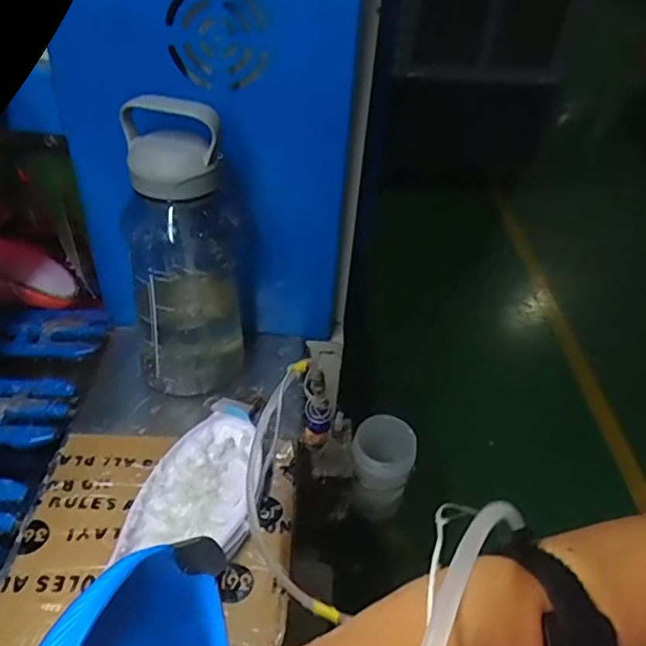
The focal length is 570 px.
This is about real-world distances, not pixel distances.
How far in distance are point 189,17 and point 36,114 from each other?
0.667 ft

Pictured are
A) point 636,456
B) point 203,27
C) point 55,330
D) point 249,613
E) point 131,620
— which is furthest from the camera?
point 636,456

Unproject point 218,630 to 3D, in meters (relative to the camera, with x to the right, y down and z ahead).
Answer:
(-0.046, 0.135, 0.252)

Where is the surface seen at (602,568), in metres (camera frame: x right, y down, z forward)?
(0.121, 0.106, 0.249)

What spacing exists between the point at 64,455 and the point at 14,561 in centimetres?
11.2

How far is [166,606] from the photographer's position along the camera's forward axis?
23.5 cm

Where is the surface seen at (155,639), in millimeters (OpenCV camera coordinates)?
(-66, 125, 227)

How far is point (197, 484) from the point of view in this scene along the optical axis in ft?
1.736

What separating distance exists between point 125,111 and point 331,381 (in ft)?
1.407

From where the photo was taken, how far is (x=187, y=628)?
0.242m

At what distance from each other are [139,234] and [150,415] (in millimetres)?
211

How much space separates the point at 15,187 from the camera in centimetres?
66.8

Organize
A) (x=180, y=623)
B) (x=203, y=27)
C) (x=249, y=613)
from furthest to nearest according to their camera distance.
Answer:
(x=203, y=27)
(x=249, y=613)
(x=180, y=623)

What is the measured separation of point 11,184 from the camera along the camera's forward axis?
666 millimetres

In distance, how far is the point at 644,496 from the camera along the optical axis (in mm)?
1768

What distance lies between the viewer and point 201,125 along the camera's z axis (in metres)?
0.487

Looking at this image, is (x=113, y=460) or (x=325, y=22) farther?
(x=113, y=460)

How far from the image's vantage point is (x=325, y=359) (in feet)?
2.540

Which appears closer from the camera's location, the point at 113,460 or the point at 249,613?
the point at 249,613

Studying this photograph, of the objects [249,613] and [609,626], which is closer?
[609,626]

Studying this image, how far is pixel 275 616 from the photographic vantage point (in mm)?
464

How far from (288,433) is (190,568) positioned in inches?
14.47
